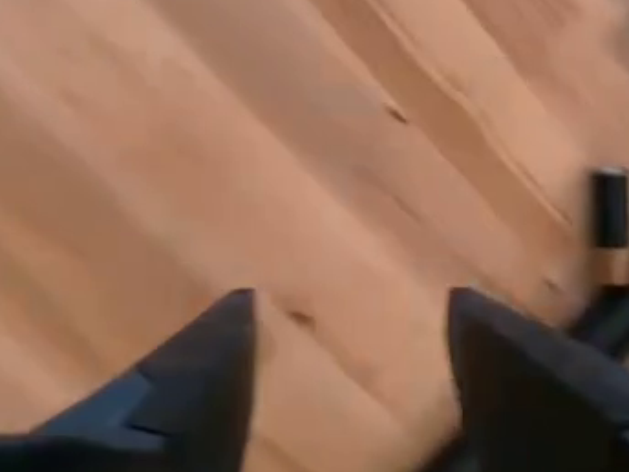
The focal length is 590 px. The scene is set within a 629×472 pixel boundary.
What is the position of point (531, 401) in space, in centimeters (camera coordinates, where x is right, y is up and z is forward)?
(2.7, -2.1, 7.6)

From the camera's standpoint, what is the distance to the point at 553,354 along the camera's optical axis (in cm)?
7.8

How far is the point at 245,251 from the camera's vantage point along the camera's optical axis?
0.759ft

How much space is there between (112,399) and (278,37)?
6.87 inches

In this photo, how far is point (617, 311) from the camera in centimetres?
25.5

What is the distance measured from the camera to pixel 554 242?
255 mm

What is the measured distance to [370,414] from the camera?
0.26m

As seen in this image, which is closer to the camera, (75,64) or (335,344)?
(75,64)

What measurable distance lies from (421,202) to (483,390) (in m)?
0.15

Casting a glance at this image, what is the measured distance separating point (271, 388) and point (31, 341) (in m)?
0.10

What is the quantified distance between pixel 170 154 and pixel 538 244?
156 mm

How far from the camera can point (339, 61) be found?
22.0 centimetres

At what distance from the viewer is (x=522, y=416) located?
79mm

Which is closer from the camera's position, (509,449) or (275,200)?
(509,449)

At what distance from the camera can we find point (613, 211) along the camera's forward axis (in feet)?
0.81

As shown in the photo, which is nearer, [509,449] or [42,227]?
[509,449]

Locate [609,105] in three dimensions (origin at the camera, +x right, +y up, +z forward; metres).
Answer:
(0.122, 0.054, 0.245)

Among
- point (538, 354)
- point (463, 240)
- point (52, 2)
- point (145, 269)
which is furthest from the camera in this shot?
point (463, 240)

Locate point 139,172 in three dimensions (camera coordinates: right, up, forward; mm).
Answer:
(-64, 23, 217)

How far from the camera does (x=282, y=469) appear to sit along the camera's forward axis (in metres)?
0.26

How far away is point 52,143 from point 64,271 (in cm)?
4.8

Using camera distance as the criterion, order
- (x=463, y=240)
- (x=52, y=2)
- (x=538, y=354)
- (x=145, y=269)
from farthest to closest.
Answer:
(x=463, y=240) → (x=145, y=269) → (x=52, y=2) → (x=538, y=354)

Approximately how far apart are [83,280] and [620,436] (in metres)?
0.20
